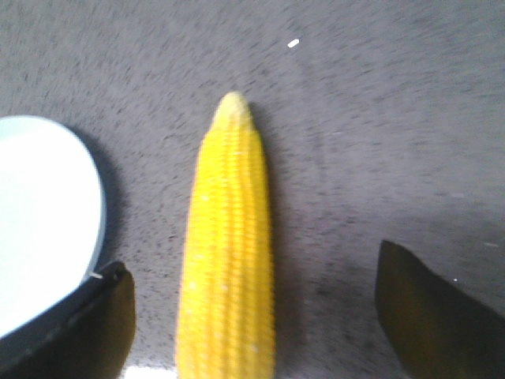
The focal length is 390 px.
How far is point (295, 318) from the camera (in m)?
0.230
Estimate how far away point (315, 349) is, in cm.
22.1
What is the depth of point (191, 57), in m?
0.322
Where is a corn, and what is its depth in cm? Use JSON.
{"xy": [225, 333], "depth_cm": 19.0}
